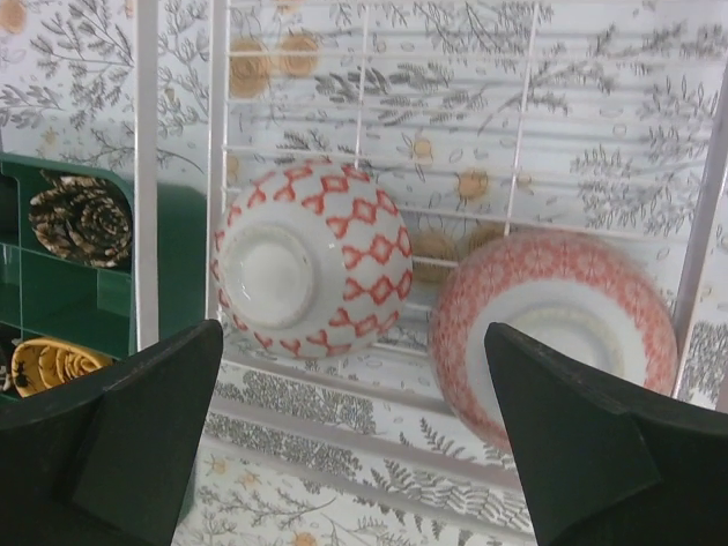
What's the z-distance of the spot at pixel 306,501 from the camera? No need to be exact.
14 inches.
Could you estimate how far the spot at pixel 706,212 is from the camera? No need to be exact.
10 inches.
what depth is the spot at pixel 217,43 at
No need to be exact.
12 inches.
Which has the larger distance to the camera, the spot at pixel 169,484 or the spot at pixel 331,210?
The spot at pixel 331,210.
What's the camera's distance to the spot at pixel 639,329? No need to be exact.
7 inches.
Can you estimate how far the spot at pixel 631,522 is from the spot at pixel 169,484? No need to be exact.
4 inches.
